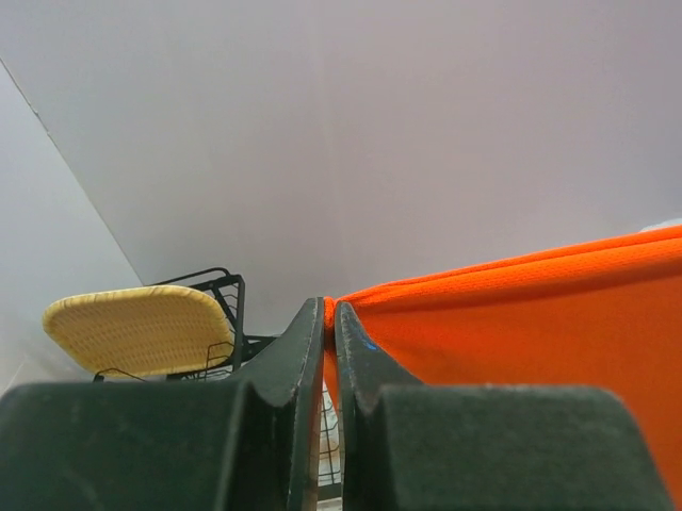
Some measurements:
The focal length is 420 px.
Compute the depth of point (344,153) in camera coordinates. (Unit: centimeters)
Approximately 65 centimeters
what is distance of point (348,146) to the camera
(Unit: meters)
Approximately 0.65 meters
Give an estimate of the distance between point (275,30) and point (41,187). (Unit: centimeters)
Approximately 37 centimeters
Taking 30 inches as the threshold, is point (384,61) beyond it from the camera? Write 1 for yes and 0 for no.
0
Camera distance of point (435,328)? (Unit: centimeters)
Approximately 16 centimeters
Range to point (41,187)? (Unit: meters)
Approximately 0.55 meters
